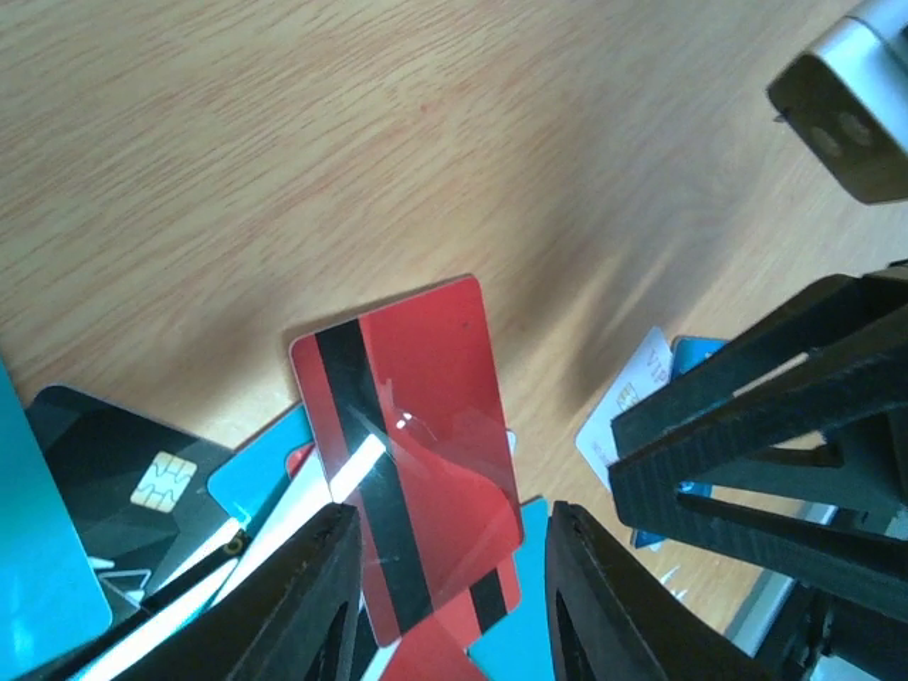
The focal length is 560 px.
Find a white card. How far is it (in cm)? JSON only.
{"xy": [644, 375], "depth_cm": 20.0}
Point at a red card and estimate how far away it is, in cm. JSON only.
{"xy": [399, 382], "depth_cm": 13.7}
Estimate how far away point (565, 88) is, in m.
0.15
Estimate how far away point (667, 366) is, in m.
0.21
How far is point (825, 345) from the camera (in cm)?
15.0
